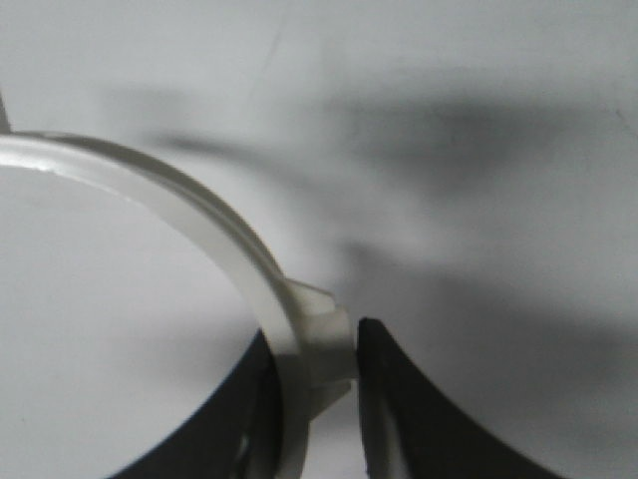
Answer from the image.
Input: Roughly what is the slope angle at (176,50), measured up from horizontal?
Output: approx. 0 degrees
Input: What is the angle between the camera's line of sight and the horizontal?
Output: approx. 80 degrees
